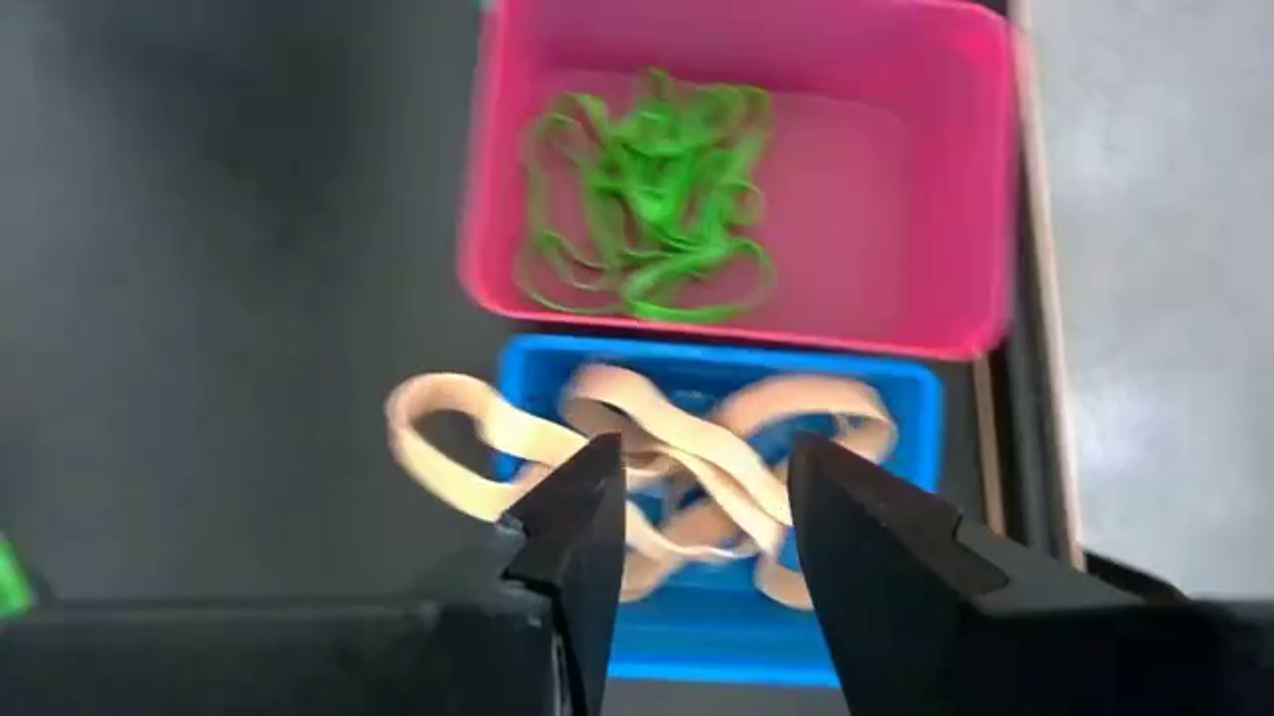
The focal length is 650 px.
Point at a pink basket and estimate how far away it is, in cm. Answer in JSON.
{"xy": [886, 168], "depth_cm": 28.8}
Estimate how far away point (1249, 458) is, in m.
1.13
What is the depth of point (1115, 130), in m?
1.15
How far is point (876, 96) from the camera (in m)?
0.28
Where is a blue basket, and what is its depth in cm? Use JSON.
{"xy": [705, 633], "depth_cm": 24.2}
